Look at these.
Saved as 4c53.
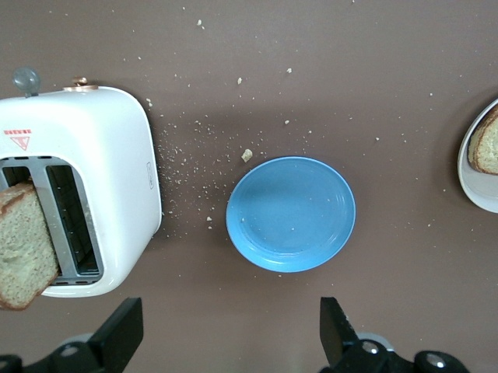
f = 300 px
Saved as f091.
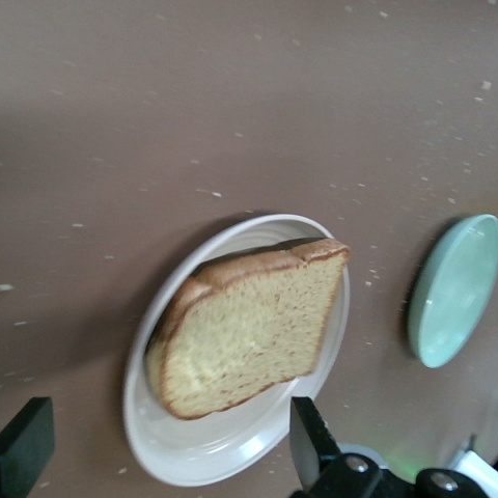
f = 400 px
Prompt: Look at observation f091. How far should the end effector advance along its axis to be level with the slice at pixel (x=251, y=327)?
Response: The slice at pixel (x=251, y=327) is 9.3 cm ahead.

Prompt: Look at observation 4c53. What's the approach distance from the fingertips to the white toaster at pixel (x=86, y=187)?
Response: The white toaster at pixel (x=86, y=187): 13.1 cm.

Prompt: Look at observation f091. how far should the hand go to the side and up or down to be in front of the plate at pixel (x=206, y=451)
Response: You'd go 1.6 cm to the right and 9.2 cm down.

